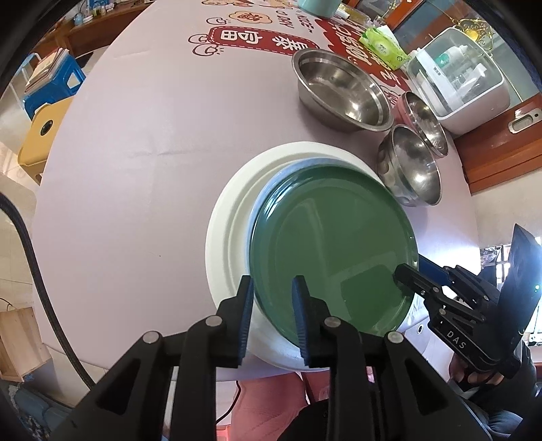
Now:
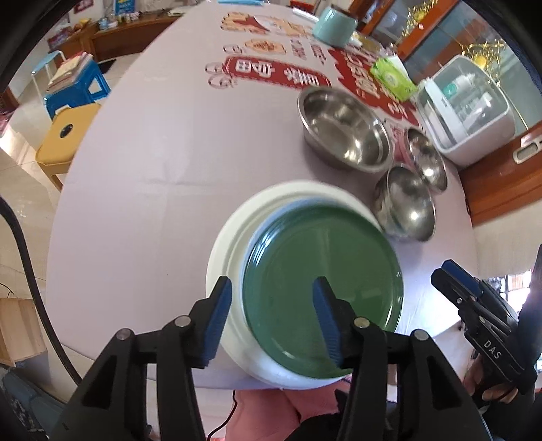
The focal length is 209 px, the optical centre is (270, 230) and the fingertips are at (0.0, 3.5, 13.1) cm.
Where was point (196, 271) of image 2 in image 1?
[193, 248]
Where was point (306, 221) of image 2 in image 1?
[312, 184]
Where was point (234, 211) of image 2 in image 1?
[232, 176]
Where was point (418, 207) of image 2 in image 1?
[423, 170]
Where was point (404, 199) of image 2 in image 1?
[408, 162]
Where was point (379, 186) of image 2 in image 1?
[383, 148]
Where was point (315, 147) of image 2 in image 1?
[313, 108]
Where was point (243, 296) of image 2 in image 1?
[251, 272]
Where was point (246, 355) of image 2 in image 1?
[257, 338]
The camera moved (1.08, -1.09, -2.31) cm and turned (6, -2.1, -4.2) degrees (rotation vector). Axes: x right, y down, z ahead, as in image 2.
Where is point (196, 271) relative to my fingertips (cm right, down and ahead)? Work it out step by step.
Match in image 1: (193, 248)
Lens distortion: small
With the camera's turn undone = (193, 248) rotated by (-6, 2.1, 4.2) degrees = (199, 264)
Parallax in y = 264 − 271 = -7 px, too small to triangulate
Depth by eye ≈ 19.0 cm
Right of the camera ≈ -7.1 cm
Down from the camera ≈ 4.0 cm
Offset = (right, down, depth) − fingertips = (-7.1, 4.0, 19.0) − (0.0, 3.5, 13.1) = (-7.1, 0.5, 5.9) cm
Would closing now pinch that exact spot? no
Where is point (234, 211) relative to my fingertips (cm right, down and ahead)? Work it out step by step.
Match in image 1: (232, 176)
Lens distortion: too large to triangulate
Depth by eye ≈ 21.6 cm
Right of the camera = (x − centre x) × depth / focal length = (234 − 270) × 21.6 / 209 = -3.7 cm
Down from the camera = (y − centre y) × depth / focal length = (211 − 230) × 21.6 / 209 = -2.0 cm
Offset = (right, down, depth) − fingertips = (-3.7, -2.0, 21.6) − (0.0, 3.5, 13.1) = (-3.7, -5.5, 8.5) cm
Would closing now pinch that exact spot? no
